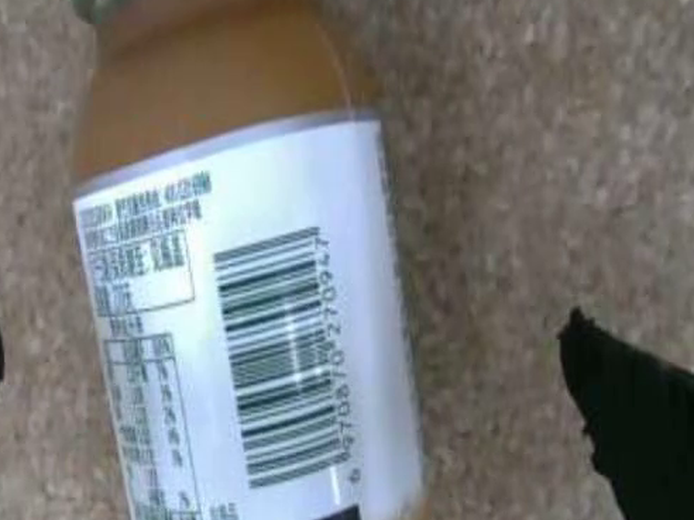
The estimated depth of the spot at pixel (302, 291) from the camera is 4.0 inches.
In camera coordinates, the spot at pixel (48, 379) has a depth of 5.8 inches.
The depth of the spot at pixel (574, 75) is 5.5 inches.
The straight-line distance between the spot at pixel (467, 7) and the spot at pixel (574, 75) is 0.9 inches.
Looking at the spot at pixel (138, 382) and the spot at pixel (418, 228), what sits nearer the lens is the spot at pixel (138, 382).
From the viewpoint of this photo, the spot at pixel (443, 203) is 5.5 inches away.
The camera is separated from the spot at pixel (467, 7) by 5.4 inches.
